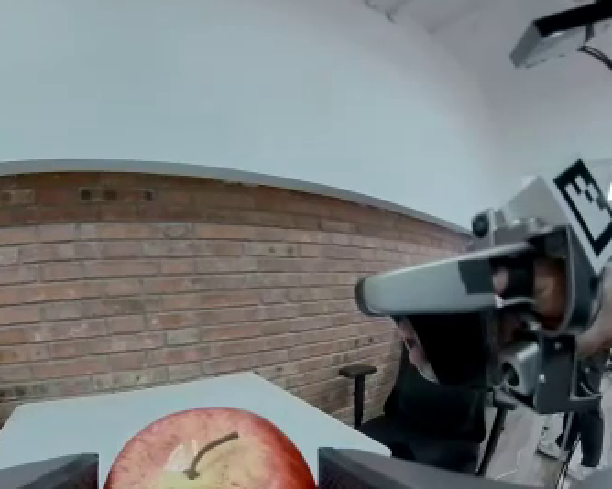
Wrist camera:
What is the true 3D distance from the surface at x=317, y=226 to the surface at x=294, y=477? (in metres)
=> About 1.160 m
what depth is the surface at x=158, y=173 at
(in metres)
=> About 0.772 m
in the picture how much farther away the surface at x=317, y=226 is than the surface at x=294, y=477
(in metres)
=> About 1.149 m
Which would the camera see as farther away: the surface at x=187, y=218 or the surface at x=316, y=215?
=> The surface at x=316, y=215
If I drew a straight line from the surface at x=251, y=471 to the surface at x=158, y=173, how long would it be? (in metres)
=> About 0.872 m
